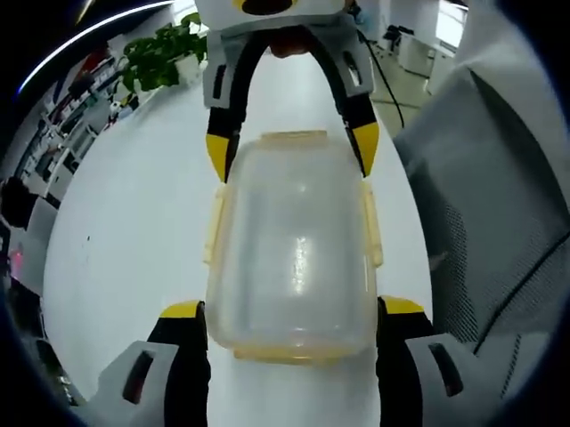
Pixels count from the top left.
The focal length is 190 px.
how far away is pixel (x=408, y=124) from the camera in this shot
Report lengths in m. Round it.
0.23 metres
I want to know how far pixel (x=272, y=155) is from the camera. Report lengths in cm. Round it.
18 centimetres
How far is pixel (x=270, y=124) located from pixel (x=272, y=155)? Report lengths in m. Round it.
0.14 metres
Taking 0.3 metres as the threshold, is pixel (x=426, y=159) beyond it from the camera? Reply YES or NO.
NO
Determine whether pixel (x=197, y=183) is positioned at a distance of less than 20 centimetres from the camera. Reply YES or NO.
NO
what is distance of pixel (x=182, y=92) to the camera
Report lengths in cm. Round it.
45 centimetres
